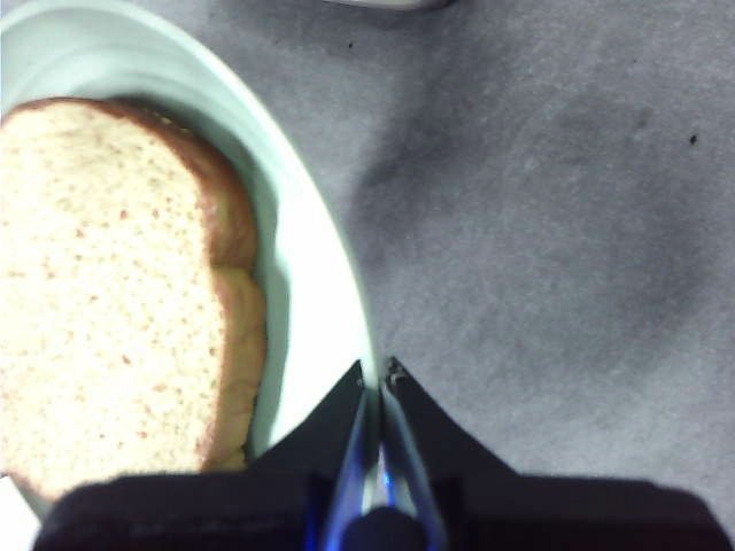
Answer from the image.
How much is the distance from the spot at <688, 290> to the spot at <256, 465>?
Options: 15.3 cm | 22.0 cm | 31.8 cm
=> 22.0 cm
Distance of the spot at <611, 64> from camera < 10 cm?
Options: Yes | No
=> No
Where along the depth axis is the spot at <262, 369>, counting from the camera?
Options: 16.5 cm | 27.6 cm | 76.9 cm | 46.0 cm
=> 16.5 cm
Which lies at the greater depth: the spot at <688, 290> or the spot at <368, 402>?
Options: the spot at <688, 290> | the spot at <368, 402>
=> the spot at <688, 290>
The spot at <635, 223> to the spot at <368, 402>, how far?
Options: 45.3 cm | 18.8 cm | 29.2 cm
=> 18.8 cm
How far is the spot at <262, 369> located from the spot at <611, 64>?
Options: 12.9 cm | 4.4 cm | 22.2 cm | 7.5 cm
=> 22.2 cm
